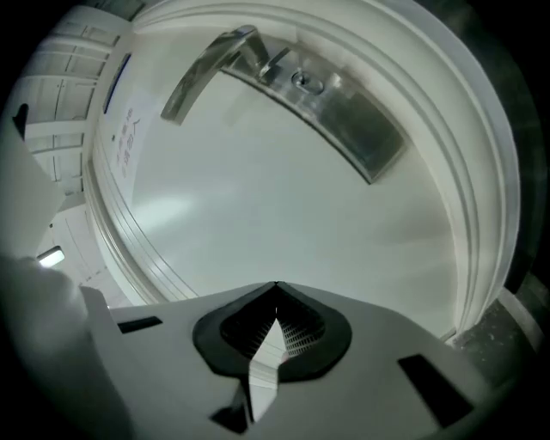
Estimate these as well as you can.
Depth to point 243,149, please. approx. 14.7 centimeters
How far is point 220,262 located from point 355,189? approx. 24.0 centimeters
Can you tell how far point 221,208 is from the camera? approx. 18.2 centimeters
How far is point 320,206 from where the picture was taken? approx. 14.9 centimeters
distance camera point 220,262 approx. 21.9 centimeters
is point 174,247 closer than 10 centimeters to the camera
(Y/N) N
